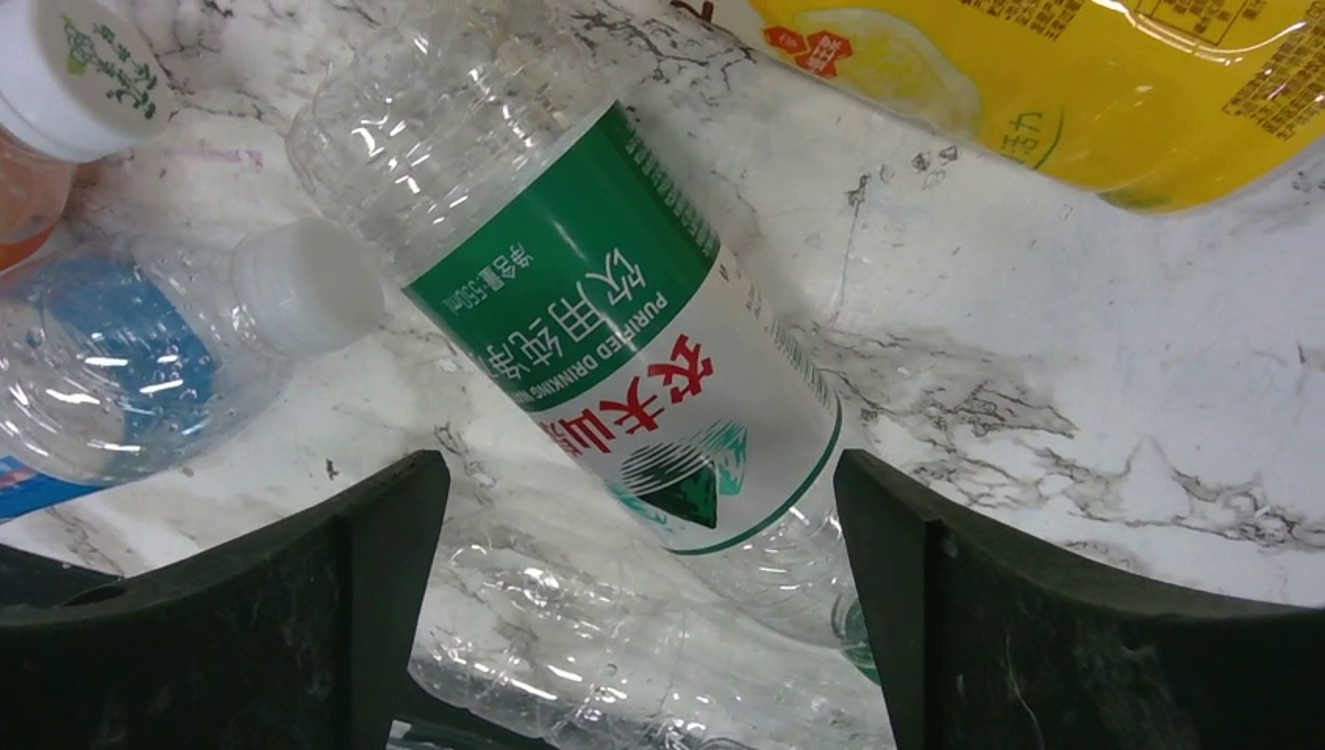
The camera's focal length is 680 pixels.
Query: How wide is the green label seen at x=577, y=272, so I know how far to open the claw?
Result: 0.036 m
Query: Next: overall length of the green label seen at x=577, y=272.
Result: 0.055 m
